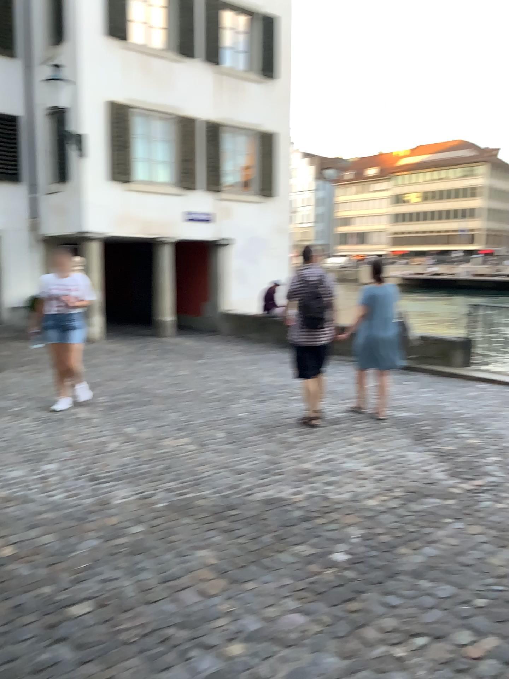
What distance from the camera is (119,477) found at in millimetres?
3891

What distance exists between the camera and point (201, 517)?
10.8ft

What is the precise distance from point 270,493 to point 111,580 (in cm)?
132

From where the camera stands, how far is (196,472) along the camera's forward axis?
159 inches

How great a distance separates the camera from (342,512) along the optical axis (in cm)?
341

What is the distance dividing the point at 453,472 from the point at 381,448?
26.8 inches

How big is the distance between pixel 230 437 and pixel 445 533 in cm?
218

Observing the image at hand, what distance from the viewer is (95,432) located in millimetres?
4902

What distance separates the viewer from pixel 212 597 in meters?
2.49

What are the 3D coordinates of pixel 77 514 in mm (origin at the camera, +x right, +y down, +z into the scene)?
(-1028, 1063, 3295)

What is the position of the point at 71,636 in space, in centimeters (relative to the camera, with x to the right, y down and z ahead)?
(-71, 119, 221)

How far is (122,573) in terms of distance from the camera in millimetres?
2676

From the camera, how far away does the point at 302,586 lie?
102 inches

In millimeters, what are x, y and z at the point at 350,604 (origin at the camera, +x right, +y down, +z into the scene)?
(418, 1181, 2451)

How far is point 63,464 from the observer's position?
412 centimetres

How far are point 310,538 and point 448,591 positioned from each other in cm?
76
